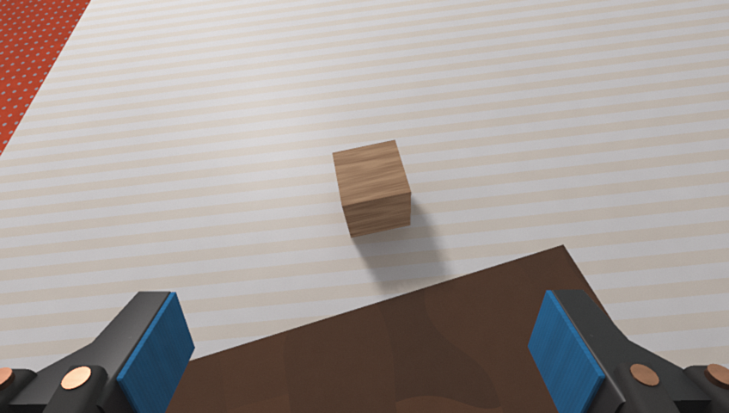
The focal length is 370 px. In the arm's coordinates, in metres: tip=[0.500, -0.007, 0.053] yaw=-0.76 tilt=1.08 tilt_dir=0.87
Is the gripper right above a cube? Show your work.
Cube: at (373, 188)
Going straight down, the gripper lands at: (381, 370)
Offset right in the picture ≈ 0.000 m
Offset up in the picture ≈ 0.084 m
Picture right, in the arm's axes = (cos(yaw), sin(yaw)) = (cos(-0.76), sin(-0.76)) = (0.725, -0.689)
Picture up, in the arm's axes = (-sin(yaw), cos(yaw)) = (0.689, 0.725)
Move = offset right * picture right + offset up * picture up = 0.000 * (0.725, -0.689) + 0.084 * (0.689, 0.725) = (0.058, 0.061) m
Target = tip + move = (0.500, -0.007) + (0.058, 0.061) = (0.558, 0.054) m
Distance to move = sqrt(0.058^2 + 0.061^2) = 0.084 m
Lined up (within 0.02 m)? 0.084 >= 0.02, so no
